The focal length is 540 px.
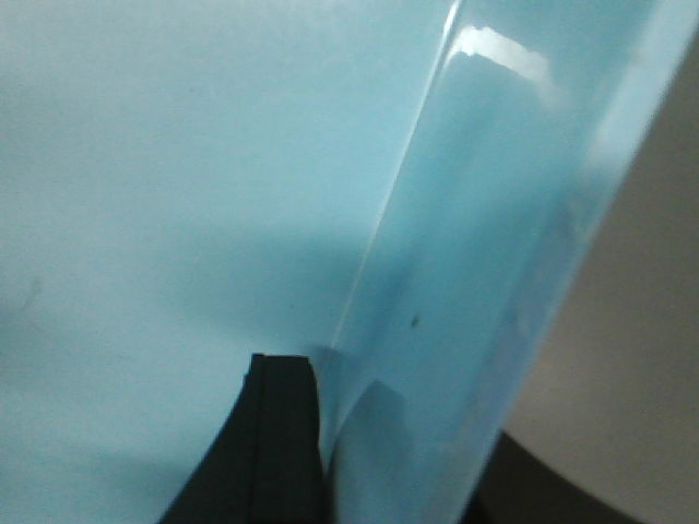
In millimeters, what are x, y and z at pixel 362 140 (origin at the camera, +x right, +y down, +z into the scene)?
(4, -26, 136)

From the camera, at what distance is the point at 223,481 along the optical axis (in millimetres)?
72

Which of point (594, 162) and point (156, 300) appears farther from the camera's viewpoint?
point (156, 300)

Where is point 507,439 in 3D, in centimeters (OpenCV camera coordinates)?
(2.3, 2.9, 8.0)

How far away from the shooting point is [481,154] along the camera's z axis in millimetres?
90

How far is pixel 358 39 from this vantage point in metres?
0.140

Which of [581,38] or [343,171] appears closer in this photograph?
[581,38]

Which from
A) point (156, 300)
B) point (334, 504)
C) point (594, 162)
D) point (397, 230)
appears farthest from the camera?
point (156, 300)

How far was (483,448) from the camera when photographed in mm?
63

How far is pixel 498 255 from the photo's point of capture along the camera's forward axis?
0.228ft

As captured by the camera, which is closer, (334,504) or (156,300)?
(334,504)

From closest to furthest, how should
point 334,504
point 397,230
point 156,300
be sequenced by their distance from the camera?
1. point 334,504
2. point 397,230
3. point 156,300

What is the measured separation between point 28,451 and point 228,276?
73 millimetres

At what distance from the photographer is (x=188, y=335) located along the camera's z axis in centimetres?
15.5

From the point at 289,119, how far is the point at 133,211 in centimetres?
5.2

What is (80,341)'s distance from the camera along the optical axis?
15.3cm

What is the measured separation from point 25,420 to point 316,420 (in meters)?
0.104

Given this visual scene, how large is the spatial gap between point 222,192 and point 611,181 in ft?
0.354

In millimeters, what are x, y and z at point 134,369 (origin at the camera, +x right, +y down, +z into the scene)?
(-59, 35, 151)

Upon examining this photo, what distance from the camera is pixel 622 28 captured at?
60 millimetres

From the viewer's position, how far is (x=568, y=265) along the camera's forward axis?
0.162 meters

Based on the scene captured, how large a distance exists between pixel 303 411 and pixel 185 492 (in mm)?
26

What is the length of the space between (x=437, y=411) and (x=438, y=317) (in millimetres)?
18
